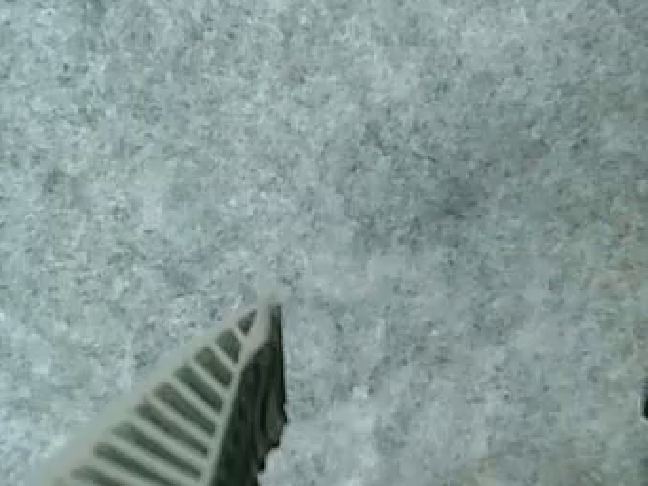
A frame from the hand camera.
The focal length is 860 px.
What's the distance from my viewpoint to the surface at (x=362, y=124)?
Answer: ~16.8 cm
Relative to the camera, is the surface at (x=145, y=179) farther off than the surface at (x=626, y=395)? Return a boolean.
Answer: False
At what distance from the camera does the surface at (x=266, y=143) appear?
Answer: ~16.8 cm
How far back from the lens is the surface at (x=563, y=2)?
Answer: ~16.4 cm
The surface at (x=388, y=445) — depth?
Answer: ~19.3 cm
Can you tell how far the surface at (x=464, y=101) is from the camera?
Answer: ~16.9 cm
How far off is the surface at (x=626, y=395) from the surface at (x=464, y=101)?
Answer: ~8.0 cm
